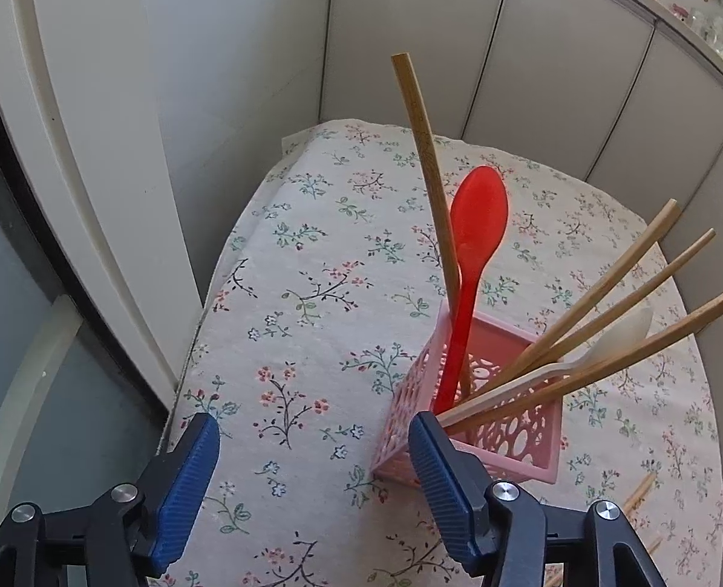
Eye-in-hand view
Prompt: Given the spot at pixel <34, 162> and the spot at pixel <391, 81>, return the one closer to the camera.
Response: The spot at pixel <34, 162>.

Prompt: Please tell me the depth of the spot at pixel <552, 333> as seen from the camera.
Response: Approx. 17.6 centimeters.

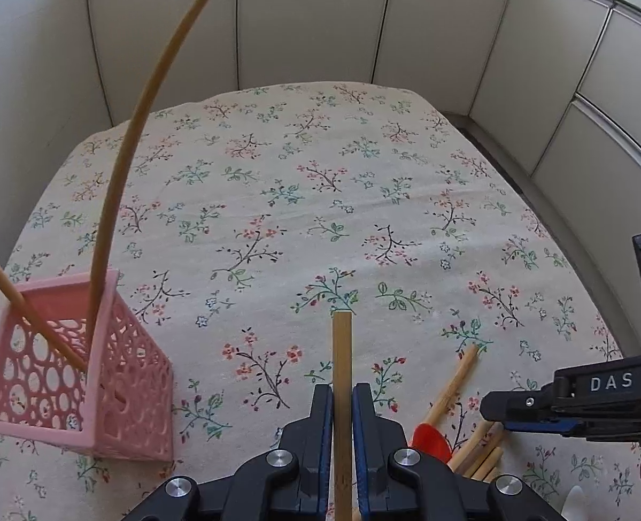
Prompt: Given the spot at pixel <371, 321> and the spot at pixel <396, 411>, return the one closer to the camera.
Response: The spot at pixel <396, 411>.

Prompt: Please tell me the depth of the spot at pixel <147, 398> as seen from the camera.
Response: Approx. 15.2 centimeters.

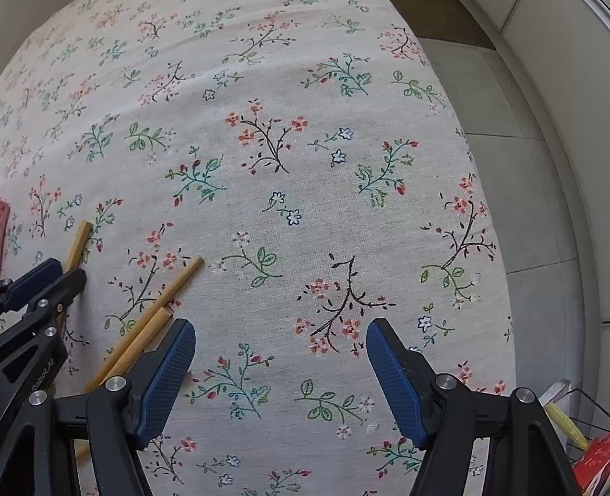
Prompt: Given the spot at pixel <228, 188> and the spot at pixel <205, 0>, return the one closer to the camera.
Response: The spot at pixel <228, 188>.

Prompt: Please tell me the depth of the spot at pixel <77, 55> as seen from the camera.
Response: Approx. 21.7 centimeters.

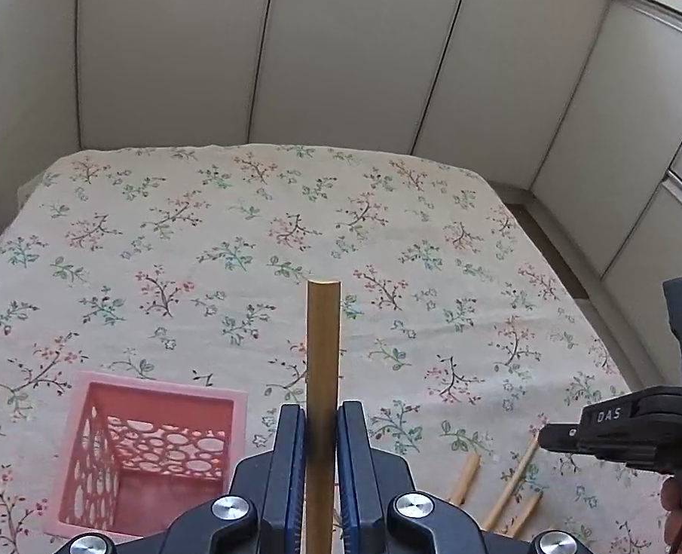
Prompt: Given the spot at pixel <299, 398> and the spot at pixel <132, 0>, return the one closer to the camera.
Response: The spot at pixel <299, 398>.

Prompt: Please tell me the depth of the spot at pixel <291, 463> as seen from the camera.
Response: Approx. 9.0 centimeters.

